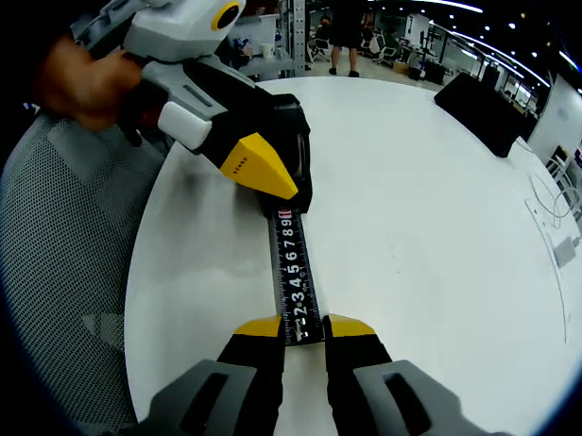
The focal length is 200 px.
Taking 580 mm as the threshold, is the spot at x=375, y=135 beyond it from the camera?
no
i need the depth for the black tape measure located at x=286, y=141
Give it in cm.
approximately 12.9 cm
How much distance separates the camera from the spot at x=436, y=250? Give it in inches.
approximately 5.6 in
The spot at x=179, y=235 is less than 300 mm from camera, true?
yes
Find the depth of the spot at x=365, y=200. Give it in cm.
approximately 17.6 cm
